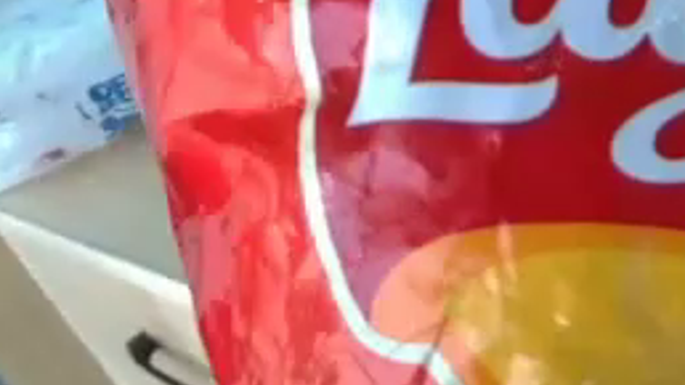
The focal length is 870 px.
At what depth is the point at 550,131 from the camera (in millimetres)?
60

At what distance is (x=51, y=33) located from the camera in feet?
2.256

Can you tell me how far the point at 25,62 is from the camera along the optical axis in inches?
26.58

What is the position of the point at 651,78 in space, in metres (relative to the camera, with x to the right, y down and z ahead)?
(0.021, -0.008, 0.059)

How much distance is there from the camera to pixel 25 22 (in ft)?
2.352

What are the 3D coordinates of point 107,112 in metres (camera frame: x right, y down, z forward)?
(-0.150, -0.050, 0.633)

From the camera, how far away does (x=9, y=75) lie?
67.4 centimetres

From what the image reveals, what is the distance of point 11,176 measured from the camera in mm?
639

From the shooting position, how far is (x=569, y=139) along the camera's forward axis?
60mm

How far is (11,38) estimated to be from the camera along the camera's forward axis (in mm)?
702

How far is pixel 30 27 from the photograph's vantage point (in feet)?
2.311
